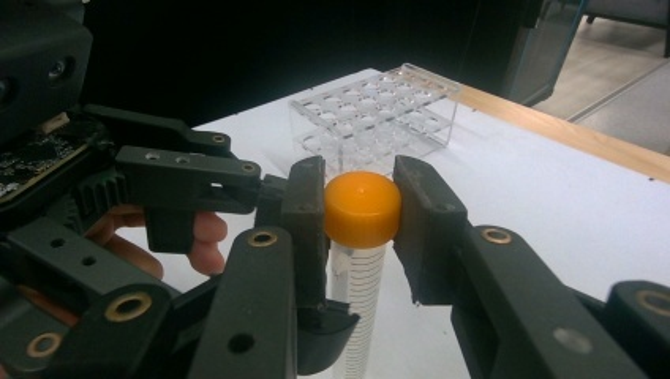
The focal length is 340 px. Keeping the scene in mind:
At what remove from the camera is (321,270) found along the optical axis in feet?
0.25

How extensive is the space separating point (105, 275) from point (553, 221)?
0.32 meters

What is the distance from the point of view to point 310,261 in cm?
7.6

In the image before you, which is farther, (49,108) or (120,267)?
(49,108)

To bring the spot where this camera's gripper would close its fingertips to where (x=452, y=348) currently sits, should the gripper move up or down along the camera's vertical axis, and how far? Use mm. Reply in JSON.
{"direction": "down", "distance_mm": 93}

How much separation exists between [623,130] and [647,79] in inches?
32.35

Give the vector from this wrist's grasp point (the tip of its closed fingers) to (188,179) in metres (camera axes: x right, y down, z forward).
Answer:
(-0.058, -0.010, 0.004)

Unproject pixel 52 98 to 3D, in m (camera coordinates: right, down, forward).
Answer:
(-0.089, -0.029, 0.107)

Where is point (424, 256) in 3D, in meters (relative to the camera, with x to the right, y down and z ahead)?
(0.021, 0.015, 0.079)

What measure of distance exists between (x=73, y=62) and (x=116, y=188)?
0.138ft

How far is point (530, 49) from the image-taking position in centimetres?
143.2

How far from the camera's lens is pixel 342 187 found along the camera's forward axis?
0.10m

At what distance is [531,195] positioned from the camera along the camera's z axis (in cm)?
32.2

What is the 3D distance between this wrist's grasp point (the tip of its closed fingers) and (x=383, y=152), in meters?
0.24

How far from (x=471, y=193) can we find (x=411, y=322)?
0.15 m

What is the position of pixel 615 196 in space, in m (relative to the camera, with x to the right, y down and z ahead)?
(0.261, 0.007, 0.316)

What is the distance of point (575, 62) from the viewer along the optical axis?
2.43 meters

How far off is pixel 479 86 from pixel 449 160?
122.0 cm

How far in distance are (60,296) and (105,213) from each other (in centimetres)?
4.3

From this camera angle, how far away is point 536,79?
1.65 meters

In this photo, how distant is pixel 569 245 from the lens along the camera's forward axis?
0.899ft

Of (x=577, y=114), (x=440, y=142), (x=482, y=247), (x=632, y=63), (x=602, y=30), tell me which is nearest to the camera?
(x=482, y=247)

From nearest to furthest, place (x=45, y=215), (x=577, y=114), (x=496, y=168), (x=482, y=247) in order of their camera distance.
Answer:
1. (x=482, y=247)
2. (x=45, y=215)
3. (x=496, y=168)
4. (x=577, y=114)

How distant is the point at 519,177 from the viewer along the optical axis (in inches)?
13.46

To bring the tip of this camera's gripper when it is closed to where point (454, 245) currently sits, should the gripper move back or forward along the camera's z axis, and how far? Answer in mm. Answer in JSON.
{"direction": "back", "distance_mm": 34}

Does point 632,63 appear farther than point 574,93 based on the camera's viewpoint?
Yes

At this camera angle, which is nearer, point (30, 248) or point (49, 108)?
point (30, 248)
